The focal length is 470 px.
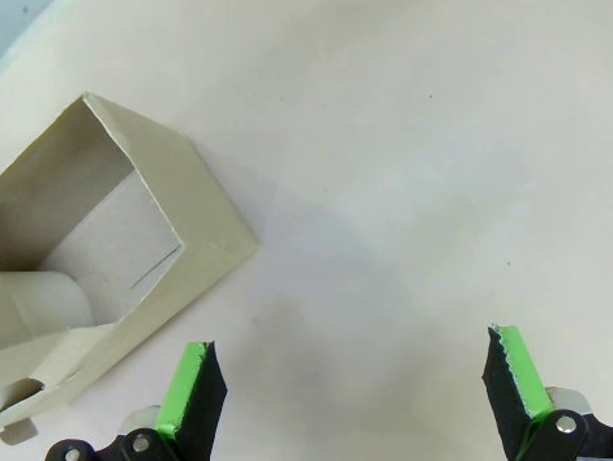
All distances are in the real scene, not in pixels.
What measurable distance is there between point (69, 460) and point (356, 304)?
0.554ft

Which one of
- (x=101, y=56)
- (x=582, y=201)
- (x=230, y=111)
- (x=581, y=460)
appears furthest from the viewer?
(x=101, y=56)

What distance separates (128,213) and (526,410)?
23.7cm

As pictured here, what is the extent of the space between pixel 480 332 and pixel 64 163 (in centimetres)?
22.2

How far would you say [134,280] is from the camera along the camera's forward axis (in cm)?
26.5

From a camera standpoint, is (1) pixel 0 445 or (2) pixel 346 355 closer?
(2) pixel 346 355

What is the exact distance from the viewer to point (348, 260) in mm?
239

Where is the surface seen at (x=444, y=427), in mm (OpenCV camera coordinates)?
(70, 103, 224)

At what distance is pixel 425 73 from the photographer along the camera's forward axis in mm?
234

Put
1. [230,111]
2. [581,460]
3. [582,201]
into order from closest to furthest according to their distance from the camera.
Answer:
[581,460] → [582,201] → [230,111]

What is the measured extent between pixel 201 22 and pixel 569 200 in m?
0.233

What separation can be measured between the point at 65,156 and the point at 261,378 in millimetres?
151

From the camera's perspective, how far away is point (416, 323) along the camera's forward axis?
23.0 cm

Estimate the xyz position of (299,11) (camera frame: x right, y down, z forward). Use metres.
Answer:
(-0.006, -0.125, 0.251)

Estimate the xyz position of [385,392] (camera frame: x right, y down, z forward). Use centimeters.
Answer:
(3.9, 8.3, 23.2)

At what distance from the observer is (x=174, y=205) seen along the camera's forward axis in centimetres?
18.1

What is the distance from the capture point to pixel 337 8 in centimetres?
24.7

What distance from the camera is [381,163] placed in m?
0.238

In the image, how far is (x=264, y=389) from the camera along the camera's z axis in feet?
0.807

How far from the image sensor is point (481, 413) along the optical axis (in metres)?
0.220

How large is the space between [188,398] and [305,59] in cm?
19.5

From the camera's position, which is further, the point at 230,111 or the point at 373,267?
the point at 230,111

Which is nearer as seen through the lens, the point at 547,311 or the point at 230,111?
the point at 547,311
